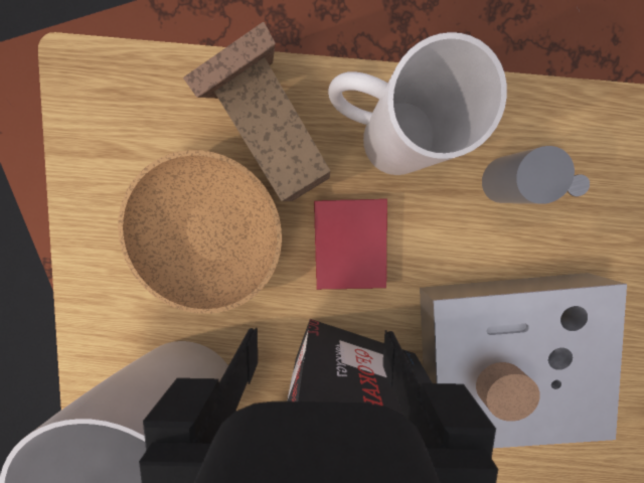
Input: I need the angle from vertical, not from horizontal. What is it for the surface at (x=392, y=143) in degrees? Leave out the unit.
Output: 0
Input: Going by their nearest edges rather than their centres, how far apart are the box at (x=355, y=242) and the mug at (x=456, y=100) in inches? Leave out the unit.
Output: 0.9
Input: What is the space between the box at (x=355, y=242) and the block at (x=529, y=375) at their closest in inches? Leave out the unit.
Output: 1.5
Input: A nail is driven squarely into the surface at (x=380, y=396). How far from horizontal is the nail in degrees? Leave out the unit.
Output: 0
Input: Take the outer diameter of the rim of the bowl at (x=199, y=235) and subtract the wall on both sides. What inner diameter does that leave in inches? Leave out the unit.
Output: 5.1
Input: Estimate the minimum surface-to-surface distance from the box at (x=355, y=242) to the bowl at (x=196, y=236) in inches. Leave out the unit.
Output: 1.3
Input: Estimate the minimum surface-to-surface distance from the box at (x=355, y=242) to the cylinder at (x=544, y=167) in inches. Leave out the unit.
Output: 3.7
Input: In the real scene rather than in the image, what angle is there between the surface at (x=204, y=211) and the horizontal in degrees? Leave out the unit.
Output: 0
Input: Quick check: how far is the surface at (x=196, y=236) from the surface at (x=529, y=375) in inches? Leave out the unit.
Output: 13.3
